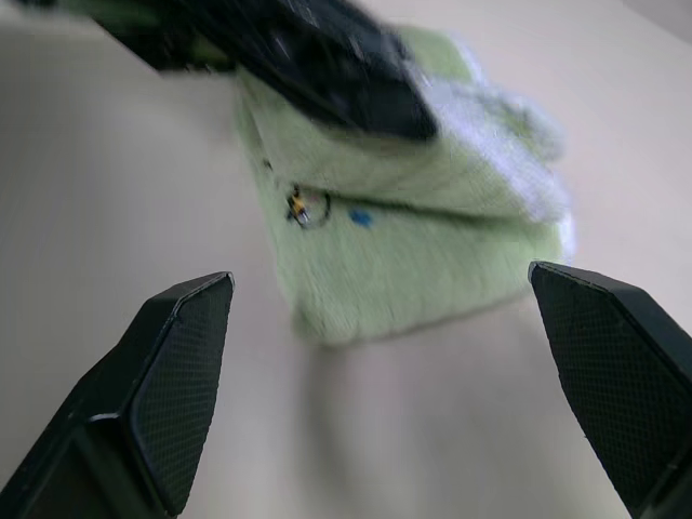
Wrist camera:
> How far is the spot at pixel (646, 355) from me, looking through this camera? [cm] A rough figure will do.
Seen from the camera, the spot at pixel (646, 355) lies at a depth of 6cm.
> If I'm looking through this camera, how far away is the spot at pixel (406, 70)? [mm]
The estimated depth of the spot at pixel (406, 70) from the camera is 111mm.
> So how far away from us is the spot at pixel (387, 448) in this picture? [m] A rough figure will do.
The spot at pixel (387, 448) has a depth from the camera of 0.13m.
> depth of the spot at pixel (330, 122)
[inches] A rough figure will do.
Seen from the camera, the spot at pixel (330, 122) lies at a depth of 5in.
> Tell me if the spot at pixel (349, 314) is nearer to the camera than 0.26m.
Yes
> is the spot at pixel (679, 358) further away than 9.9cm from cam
No
